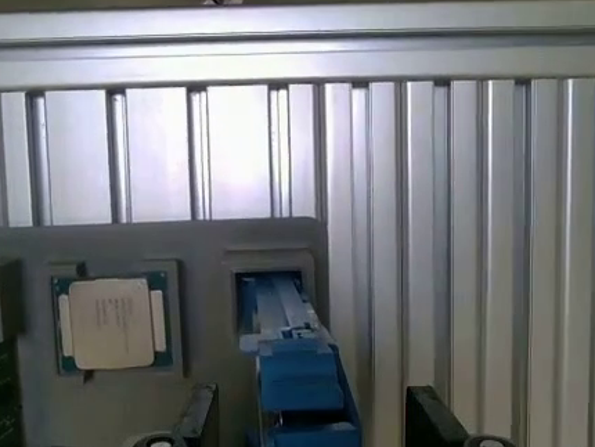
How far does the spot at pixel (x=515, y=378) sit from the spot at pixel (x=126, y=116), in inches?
9.2
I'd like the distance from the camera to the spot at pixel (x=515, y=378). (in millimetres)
278
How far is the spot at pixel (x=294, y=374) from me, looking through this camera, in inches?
4.4
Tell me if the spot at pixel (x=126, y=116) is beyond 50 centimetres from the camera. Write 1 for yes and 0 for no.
0
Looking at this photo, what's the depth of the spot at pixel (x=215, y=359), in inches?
10.4
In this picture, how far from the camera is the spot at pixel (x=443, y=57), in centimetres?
26.7
